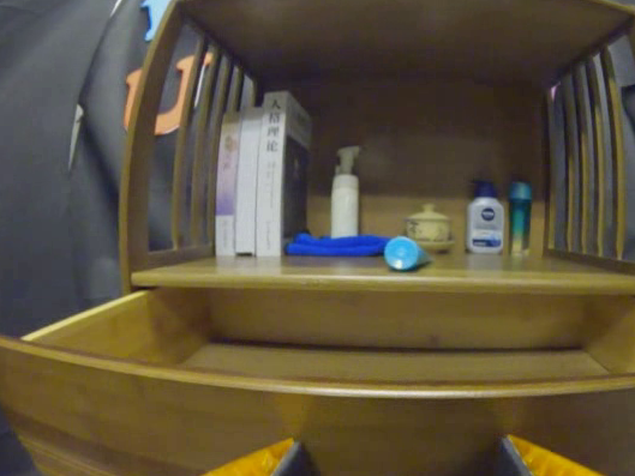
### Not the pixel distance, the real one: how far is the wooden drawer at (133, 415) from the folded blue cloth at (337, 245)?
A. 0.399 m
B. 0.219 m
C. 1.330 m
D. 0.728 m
A. 0.399 m

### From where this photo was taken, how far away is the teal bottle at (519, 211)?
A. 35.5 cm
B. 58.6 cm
B. 58.6 cm

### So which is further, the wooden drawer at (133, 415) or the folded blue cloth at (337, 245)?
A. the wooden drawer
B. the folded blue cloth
B. the folded blue cloth

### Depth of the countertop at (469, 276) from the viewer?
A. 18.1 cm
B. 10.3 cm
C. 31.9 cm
C. 31.9 cm

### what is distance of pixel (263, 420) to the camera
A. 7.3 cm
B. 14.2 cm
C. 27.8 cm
B. 14.2 cm

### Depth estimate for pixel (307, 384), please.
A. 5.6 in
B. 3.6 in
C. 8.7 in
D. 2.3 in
A. 5.6 in

